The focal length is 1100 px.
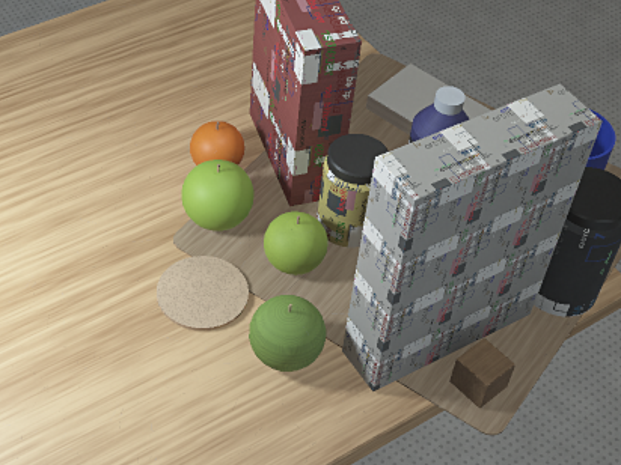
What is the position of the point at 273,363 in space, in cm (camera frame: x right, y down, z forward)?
(-3.5, 12.3, 103.9)

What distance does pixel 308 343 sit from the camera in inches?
40.58

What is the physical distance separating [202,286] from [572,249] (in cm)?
36.5

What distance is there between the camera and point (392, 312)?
0.971 metres

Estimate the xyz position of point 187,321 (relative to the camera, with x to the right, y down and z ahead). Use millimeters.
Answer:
(-122, 88, 1095)

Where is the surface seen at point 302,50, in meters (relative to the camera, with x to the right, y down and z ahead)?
(-0.008, -0.175, 1.058)

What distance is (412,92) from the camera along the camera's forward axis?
1.323 m

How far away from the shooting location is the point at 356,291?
1.012 metres

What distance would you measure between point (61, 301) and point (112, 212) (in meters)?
0.130

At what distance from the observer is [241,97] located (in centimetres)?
133.1

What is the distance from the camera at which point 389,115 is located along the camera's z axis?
130.8 cm

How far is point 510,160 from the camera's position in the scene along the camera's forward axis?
2.954 ft

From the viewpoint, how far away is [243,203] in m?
1.145

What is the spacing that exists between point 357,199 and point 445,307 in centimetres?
16.0

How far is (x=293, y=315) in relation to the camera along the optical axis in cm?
103.3
